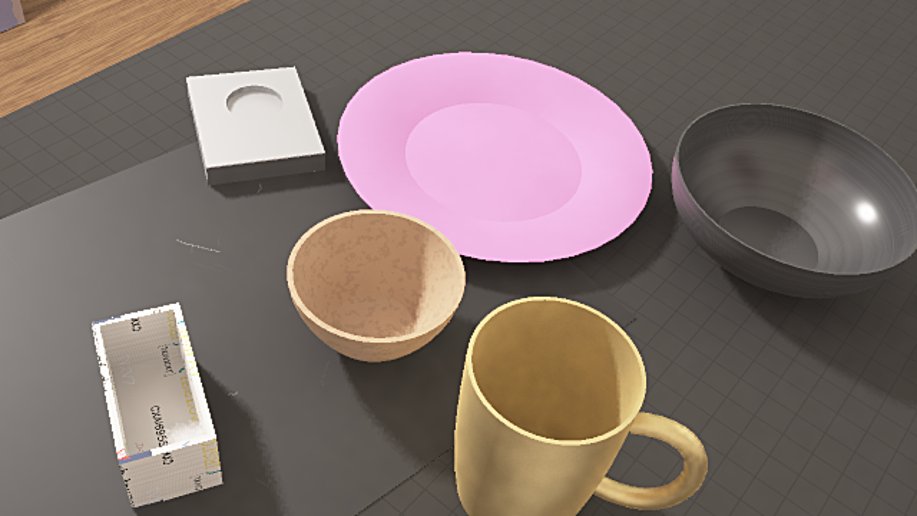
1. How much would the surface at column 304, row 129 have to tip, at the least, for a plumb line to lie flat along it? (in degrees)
90°
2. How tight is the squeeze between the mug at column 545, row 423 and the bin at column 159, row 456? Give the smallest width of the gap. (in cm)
10.8 centimeters
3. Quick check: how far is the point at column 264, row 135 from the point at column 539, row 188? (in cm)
18.3 centimeters
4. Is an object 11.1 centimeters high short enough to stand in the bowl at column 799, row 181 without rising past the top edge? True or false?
false
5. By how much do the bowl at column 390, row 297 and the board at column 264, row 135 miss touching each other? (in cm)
9.3 centimeters
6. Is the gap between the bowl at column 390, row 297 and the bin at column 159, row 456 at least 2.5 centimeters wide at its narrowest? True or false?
true
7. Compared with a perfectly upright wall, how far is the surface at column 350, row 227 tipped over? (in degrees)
13°
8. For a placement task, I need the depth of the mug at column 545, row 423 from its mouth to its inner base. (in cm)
9.3 centimeters
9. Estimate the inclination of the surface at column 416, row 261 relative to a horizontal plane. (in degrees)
64°
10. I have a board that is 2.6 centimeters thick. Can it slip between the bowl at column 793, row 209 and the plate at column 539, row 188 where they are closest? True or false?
false
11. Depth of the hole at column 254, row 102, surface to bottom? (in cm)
0.4 centimeters
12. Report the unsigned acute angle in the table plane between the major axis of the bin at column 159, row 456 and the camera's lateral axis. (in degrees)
67°
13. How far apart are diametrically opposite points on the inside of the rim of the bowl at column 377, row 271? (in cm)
8.7 centimeters
